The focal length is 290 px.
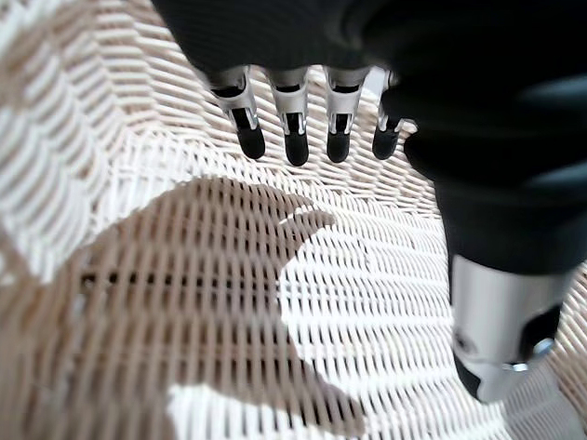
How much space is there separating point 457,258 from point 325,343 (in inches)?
3.42

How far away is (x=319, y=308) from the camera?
0.142 meters

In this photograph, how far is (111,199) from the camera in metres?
0.128

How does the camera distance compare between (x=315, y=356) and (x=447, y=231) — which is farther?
(x=315, y=356)

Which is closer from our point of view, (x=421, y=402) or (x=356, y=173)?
(x=421, y=402)

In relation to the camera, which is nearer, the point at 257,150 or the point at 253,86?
the point at 257,150

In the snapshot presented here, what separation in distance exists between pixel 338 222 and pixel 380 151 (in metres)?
0.058

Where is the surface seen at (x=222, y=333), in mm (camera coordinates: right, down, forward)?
(-27, 44, 112)

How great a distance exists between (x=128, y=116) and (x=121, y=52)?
1.12 inches

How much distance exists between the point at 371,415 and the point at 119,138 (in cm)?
17.2

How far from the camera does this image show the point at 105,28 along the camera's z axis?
13.1cm

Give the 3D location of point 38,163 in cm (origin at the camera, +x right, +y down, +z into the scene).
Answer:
(-7.6, -1.7, 9.0)

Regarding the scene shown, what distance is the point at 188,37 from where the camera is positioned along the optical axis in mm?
74

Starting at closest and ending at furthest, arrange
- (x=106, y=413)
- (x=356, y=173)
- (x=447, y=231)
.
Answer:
(x=447, y=231)
(x=106, y=413)
(x=356, y=173)

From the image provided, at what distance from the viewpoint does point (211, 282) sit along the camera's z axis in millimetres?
125

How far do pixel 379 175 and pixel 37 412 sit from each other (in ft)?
0.722

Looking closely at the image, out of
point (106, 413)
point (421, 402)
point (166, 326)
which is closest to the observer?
point (106, 413)

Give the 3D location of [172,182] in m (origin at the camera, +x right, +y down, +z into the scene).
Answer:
(-0.061, -0.018, 0.149)

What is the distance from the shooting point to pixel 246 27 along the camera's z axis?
0.219 feet

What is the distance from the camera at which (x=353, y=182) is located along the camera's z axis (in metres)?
0.224

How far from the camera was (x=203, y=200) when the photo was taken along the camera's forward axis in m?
0.151

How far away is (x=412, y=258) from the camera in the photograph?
0.209m

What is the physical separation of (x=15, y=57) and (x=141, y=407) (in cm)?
10.2
